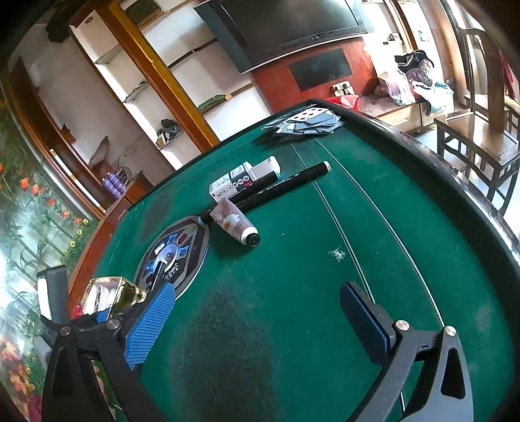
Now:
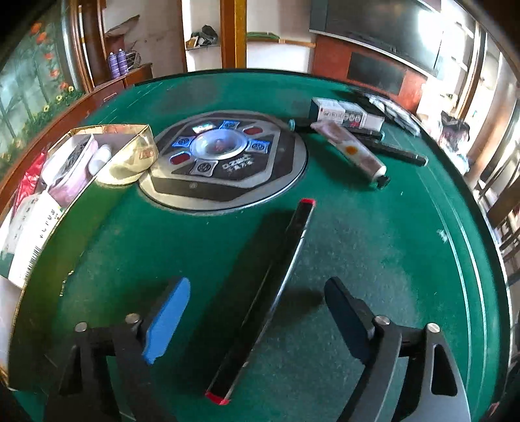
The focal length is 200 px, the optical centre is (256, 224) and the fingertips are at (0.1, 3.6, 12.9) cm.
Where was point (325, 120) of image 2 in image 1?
[220, 201]
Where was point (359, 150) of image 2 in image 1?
[231, 222]
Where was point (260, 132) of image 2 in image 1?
[185, 238]
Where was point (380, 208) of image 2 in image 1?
[252, 266]
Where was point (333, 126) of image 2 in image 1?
[224, 203]
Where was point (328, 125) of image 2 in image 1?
[221, 205]
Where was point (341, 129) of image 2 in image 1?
[228, 203]
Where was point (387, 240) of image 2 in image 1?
[253, 295]
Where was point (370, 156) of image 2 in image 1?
[238, 223]
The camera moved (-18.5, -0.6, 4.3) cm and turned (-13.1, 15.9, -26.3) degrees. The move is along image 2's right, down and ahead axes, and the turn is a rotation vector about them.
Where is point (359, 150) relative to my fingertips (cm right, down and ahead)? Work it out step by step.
Match in image 1: (231, 222)
Lens distortion: too large to triangulate
Depth by eye ≈ 17.9 cm
Right of the camera ≈ 10.7 cm
Down from the camera ≈ -7.7 cm
From the fingertips = (right, down, depth) - fingertips = (10.7, -7.7, 17.9) - (0.1, 3.6, 12.9) = (10.6, -11.3, 5.0) cm
Between the fingers? no
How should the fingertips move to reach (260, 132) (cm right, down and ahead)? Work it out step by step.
Match in image 1: (185, 238)
Lens distortion: small
Without the rotation = (185, 238) rotated by (13.1, -15.9, 26.3) degrees = (125, 138)
Parallax in x = 125 - 260 = -135 px
Pixels from centre = 125 - 256 = -131 px
Depth = (focal length · move right - pixels from centre · move ahead) / parallax = (200 · (-18.5) - (-131) · 4.3) / (-135) = (-3700 - (-563.3)) / (-135) = -3136.7 / (-135) = 23.2 cm
Right of the camera ≈ 0.5 cm
Down from the camera ≈ -11.5 cm
From the fingertips = (right, down, depth) - fingertips = (0.5, -11.5, 23.2) - (0.1, 3.6, 12.9) = (0.4, -15.1, 10.3) cm
Between the fingers? no
